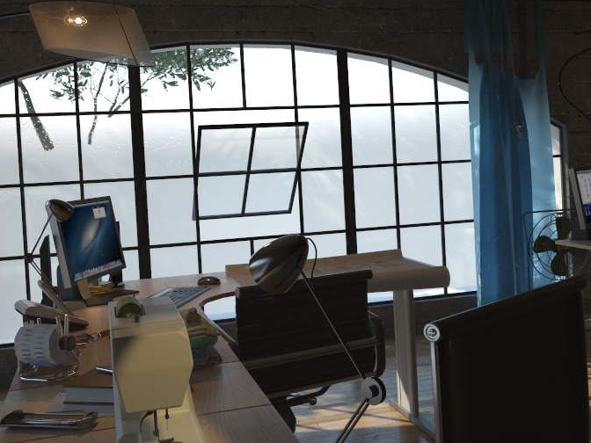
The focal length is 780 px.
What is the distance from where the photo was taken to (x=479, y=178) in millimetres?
5226

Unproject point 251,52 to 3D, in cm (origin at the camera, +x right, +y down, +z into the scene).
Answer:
(-107, -418, 1908)

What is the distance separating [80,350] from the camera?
2.25 meters

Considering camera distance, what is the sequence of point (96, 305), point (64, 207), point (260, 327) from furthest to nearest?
point (96, 305)
point (64, 207)
point (260, 327)

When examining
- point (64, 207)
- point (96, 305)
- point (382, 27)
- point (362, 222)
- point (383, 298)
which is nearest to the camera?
point (64, 207)

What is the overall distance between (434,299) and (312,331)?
9.71 feet

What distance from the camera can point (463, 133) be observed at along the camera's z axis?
16257 millimetres

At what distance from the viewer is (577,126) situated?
555cm

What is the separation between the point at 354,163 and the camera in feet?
56.1

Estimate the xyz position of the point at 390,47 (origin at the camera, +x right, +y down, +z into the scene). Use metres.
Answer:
(0.64, -1.17, 5.16)

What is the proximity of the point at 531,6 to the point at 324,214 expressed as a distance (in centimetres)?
1160

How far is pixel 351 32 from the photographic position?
509 centimetres

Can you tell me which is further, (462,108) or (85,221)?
(462,108)

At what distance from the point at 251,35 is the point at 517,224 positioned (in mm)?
2182

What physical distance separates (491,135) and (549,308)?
4127 mm

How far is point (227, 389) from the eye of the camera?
1773 millimetres

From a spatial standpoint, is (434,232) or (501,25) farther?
(434,232)

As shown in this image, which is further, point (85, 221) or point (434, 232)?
point (434, 232)

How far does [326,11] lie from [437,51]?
2.71 ft

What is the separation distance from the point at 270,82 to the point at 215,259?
4588 mm

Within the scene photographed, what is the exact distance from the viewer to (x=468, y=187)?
1550cm

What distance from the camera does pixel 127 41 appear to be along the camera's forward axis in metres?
2.84

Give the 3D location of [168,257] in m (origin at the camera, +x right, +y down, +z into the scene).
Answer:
(-2.84, 0.79, 17.77)
